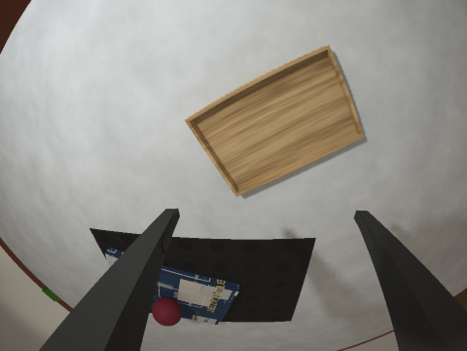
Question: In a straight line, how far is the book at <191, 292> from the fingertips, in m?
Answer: About 0.280 m from the book at <191, 292>.

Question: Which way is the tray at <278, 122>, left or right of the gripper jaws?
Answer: Right, that's it.

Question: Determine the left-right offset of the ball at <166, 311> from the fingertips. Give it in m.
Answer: 0.141 m left to line up with the ball at <166, 311>.

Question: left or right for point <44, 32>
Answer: Left, no doubt.

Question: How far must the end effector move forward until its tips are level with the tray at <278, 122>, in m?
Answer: 0.108 m in the pointing direction.

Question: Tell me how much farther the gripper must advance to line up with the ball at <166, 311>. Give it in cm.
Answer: The ball at <166, 311>: 5.7 cm.

